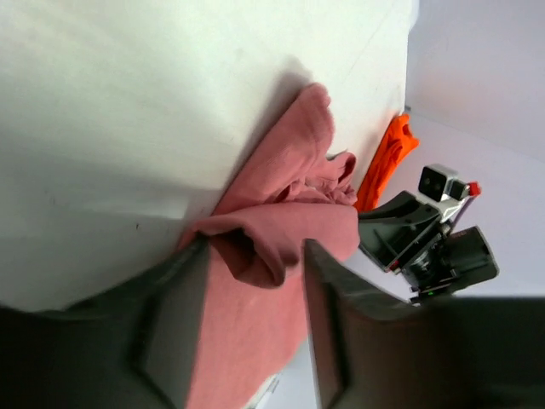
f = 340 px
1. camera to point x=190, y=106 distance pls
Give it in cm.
10.9
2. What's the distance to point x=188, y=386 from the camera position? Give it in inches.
4.5
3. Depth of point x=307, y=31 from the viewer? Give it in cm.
15.5
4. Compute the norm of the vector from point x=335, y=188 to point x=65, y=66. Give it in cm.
29.3
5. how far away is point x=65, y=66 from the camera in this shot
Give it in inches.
2.7
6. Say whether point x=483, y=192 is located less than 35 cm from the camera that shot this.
No.
